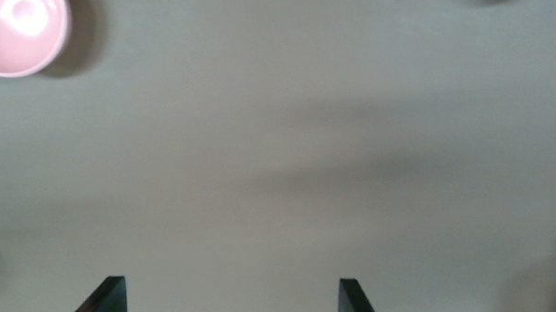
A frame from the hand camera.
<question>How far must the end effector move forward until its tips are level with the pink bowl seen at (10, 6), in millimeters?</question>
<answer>Along the tool axis, the pink bowl seen at (10, 6) sits beyond the tool tip by 266 millimeters.</answer>
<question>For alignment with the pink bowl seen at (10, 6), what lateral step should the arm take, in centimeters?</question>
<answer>The lateral move that lines the hand up with the pink bowl seen at (10, 6) is 26.7 centimeters left.</answer>
